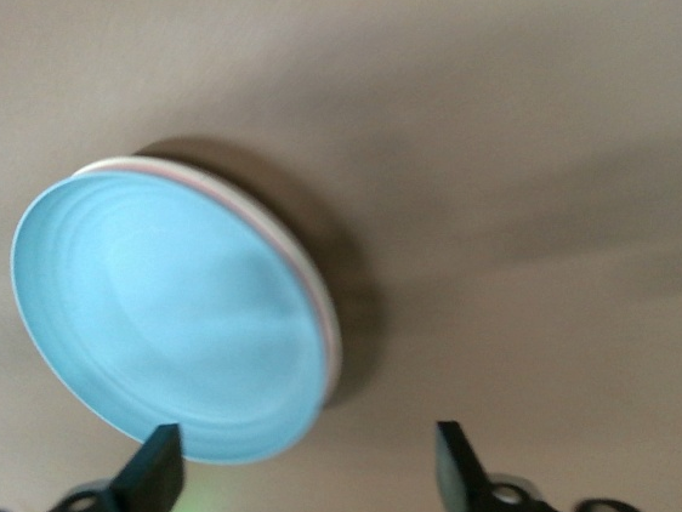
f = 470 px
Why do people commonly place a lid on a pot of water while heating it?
A lid traps heat and steam, so the water reaches a boil sooner.
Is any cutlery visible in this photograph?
No, none is visible.
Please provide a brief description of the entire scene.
A stack of round plates rests on a plain beige surface, with a light blue plate on top and paler pinkish and cream rims showing beneath it. Two dark gripper fingers are visible along the bottom edge, and soft shadows fall across the surface.
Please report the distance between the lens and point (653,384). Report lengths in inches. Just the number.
8.8
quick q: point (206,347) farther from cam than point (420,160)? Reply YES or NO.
YES
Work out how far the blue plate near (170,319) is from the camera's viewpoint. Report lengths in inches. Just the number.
11.4
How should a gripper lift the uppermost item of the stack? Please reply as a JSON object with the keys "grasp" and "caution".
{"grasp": "Pinch the exposed rim gently and lift slowly.", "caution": "Avoid catching the rims of the items underneath."}
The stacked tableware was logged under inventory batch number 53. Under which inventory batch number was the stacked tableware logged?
Batch number 53.
